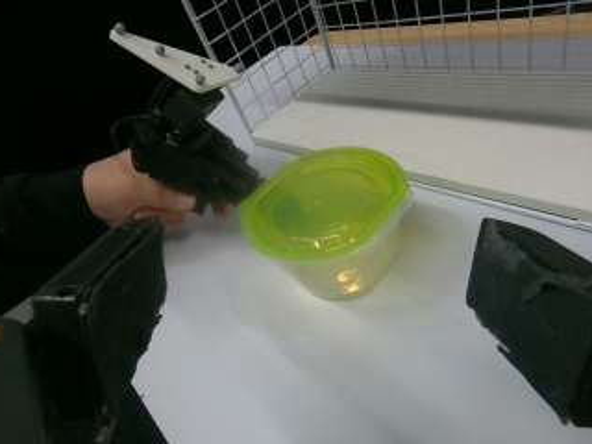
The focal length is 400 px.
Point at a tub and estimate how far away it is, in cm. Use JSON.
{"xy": [330, 198], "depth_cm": 26.4}
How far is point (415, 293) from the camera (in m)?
0.251
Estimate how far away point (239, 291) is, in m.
0.311
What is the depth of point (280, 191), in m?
0.281
